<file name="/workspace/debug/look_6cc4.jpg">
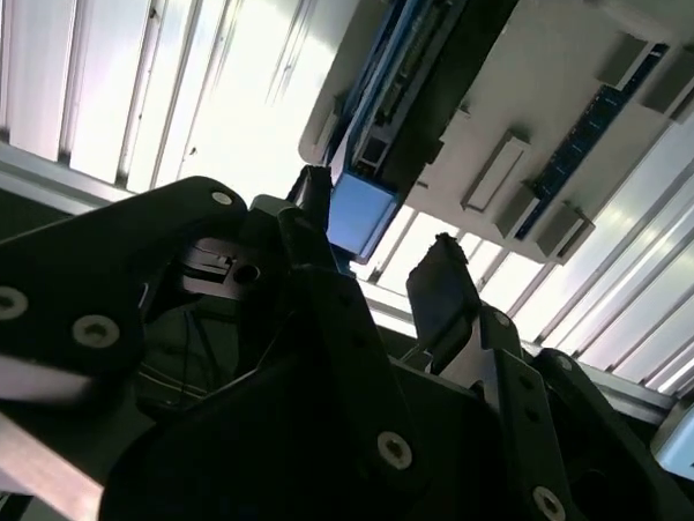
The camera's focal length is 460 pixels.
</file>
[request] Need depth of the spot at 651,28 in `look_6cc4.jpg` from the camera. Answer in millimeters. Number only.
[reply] 139
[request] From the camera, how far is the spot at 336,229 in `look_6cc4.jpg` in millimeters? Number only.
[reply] 160
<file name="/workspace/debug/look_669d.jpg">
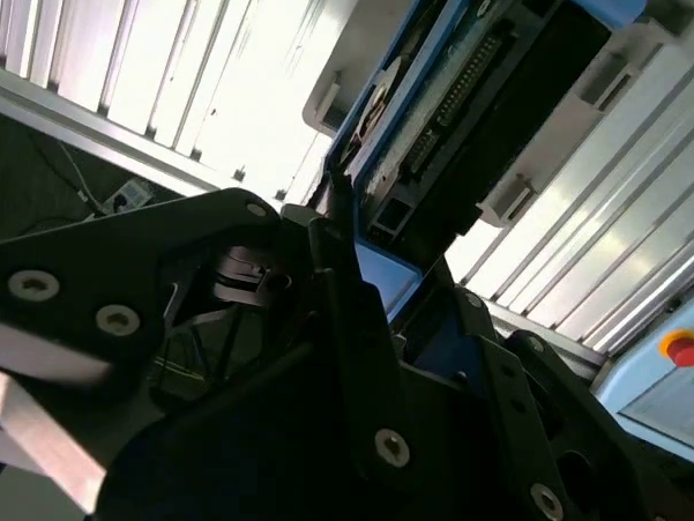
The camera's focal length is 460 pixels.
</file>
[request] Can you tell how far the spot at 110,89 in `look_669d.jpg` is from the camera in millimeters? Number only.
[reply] 360
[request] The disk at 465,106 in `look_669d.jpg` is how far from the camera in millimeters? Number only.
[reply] 103
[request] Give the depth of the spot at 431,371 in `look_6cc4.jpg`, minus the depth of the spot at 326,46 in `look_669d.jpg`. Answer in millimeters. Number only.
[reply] -218
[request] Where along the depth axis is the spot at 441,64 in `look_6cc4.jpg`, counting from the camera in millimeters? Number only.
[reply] 134
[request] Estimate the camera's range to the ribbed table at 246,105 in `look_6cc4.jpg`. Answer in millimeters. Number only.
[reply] 294
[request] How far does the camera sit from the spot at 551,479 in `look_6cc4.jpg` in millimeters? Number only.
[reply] 72
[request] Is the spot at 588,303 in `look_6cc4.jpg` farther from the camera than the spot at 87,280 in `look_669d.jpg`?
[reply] Yes.
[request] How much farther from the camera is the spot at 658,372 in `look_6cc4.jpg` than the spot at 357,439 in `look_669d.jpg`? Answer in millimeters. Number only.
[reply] 352
